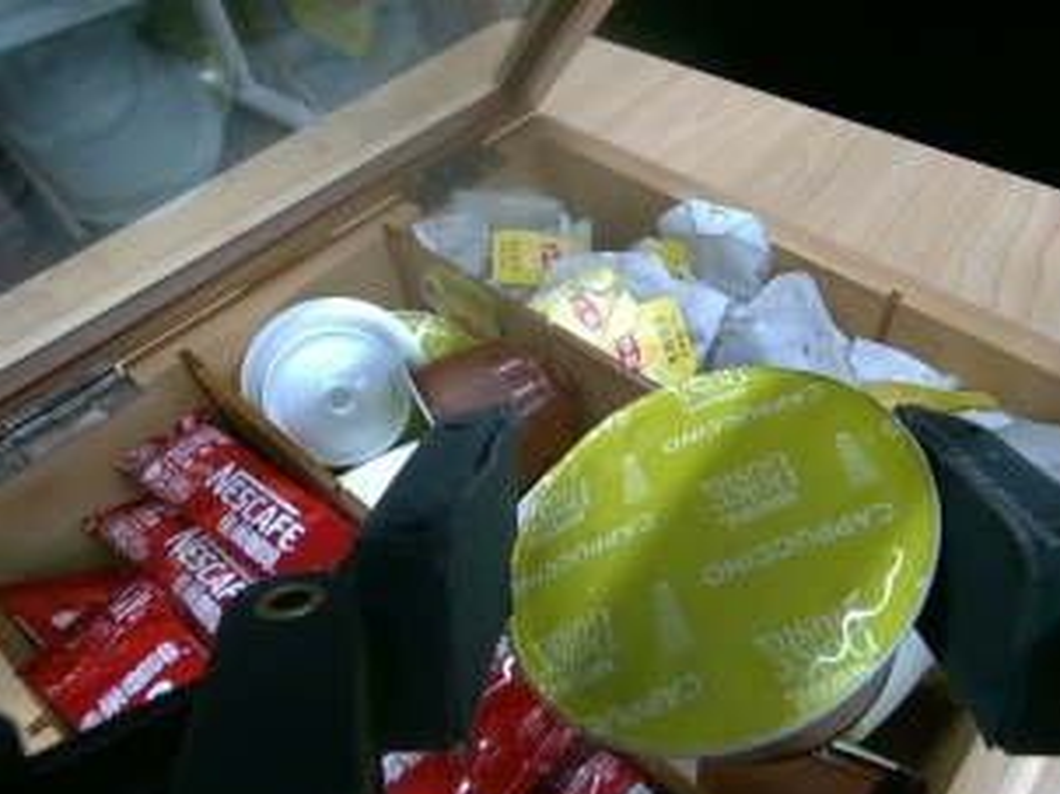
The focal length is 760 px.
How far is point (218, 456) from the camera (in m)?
0.191
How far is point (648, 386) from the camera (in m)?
0.193
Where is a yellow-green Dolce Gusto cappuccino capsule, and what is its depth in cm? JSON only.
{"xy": [732, 526], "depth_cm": 7.5}
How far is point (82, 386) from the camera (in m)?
0.189
